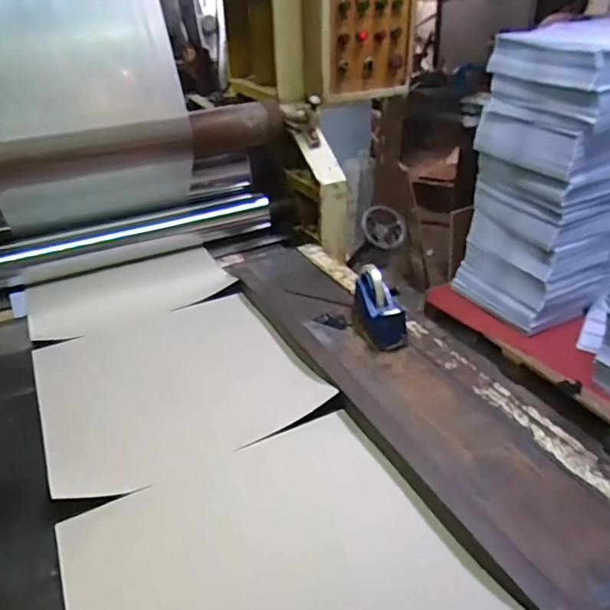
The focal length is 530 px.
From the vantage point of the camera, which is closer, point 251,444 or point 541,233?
point 251,444

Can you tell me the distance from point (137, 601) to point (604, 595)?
22.28 inches

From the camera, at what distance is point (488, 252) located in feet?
7.846

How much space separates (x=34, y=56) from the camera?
42.88 inches

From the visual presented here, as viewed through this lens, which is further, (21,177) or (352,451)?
(21,177)

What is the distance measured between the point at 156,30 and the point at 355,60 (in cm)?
53.6

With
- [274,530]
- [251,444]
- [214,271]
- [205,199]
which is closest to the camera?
[274,530]

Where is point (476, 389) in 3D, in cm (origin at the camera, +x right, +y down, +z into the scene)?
(29.6, 14.6, 91.6)

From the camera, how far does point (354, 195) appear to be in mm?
2915

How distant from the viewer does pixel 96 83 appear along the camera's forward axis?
114.9 cm

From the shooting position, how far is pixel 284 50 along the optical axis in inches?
55.36

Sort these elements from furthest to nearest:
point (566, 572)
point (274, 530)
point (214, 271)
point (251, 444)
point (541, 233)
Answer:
point (541, 233) → point (214, 271) → point (251, 444) → point (274, 530) → point (566, 572)

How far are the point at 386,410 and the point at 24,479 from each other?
0.546 m

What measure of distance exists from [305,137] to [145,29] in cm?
44.8

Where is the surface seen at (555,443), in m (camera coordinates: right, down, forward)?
(0.381, 0.210, 0.805)

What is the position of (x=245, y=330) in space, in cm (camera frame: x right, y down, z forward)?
(-12.1, 5.2, 107.8)

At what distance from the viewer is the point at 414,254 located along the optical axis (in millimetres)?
2738

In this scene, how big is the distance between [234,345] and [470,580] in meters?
0.584

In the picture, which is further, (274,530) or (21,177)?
(21,177)

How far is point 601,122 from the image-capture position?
1801 mm

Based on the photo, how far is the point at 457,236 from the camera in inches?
102.86

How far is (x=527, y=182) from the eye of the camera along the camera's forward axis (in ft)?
6.754

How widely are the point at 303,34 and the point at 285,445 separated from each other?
1107 mm
